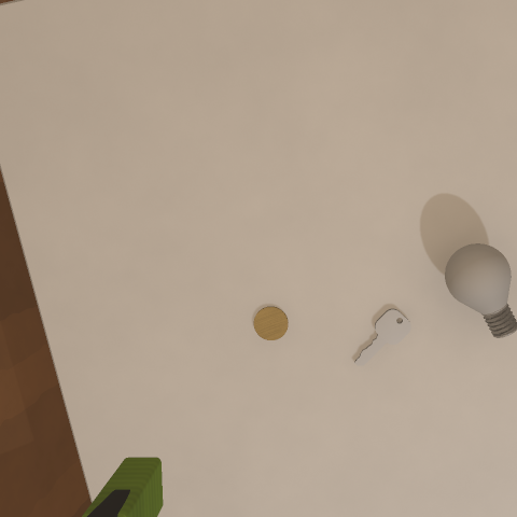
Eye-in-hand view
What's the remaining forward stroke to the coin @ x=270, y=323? The coin @ x=270, y=323 is 20.8 cm ahead.
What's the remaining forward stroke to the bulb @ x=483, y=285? The bulb @ x=483, y=285 is 16.8 cm ahead.
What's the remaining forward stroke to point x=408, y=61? Point x=408, y=61 is 20.2 cm ahead.
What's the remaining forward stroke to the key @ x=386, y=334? The key @ x=386, y=334 is 20.5 cm ahead.
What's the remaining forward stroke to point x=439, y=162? Point x=439, y=162 is 20.4 cm ahead.
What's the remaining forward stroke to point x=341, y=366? Point x=341, y=366 is 21.0 cm ahead.
